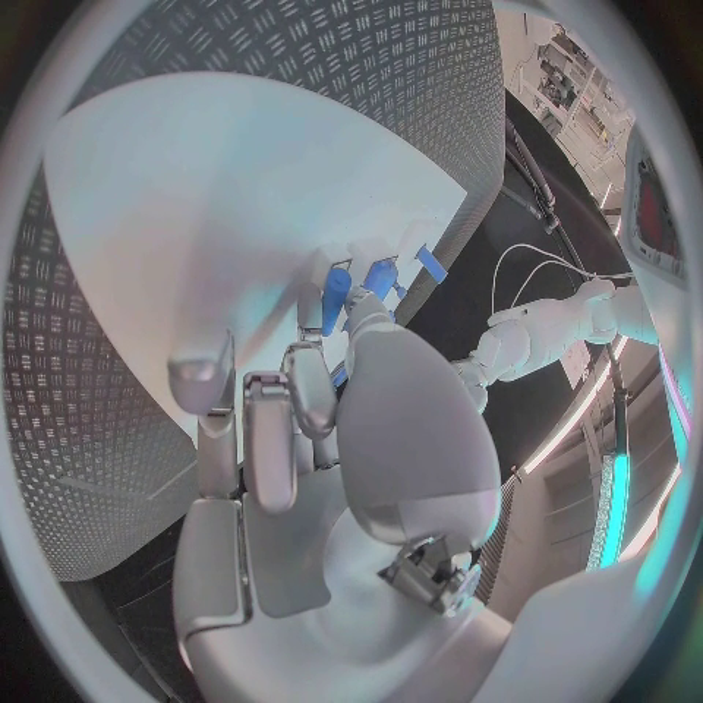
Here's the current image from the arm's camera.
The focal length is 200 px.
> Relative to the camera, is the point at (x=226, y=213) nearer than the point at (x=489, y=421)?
Yes
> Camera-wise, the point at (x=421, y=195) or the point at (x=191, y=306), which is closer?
The point at (x=191, y=306)
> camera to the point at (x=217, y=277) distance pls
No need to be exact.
About 71 mm
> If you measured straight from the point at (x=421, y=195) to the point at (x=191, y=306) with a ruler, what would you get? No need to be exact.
About 182 mm
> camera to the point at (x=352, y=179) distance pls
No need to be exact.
About 89 mm
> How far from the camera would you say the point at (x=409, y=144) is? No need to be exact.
About 96 mm
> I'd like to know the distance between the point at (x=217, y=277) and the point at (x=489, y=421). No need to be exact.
About 1230 mm
